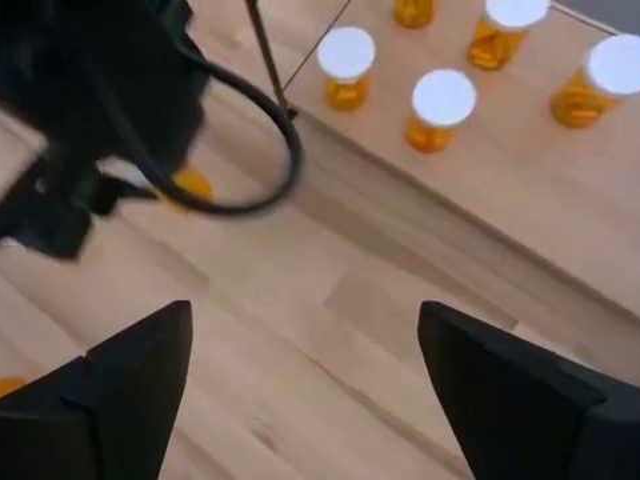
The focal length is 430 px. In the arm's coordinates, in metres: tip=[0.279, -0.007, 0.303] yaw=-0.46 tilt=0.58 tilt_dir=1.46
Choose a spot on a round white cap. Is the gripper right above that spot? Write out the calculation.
Round white cap: pixel (624, 59)
Spot straight below the gripper: (354, 320)
Offset right in the picture: about 0.197 m
Offset up in the picture: about 0.179 m
Picture right, in the arm's axes = (cos(yaw), sin(yaw)) = (cos(-0.46), sin(-0.46)) = (0.896, -0.444)
Picture up, in the arm's axes = (-sin(yaw), cos(yaw)) = (0.444, 0.896)
Move = offset right * picture right + offset up * picture up = 0.197 * (0.896, -0.444) + 0.179 * (0.444, 0.896) = (0.256, 0.073) m
Target = tip + move = (0.279, -0.007) + (0.256, 0.073) = (0.535, 0.066) m
Distance to move = sqrt(0.256^2 + 0.073^2) = 0.266 m
Lined up (within 0.02 m)? 0.266 >= 0.02, so no
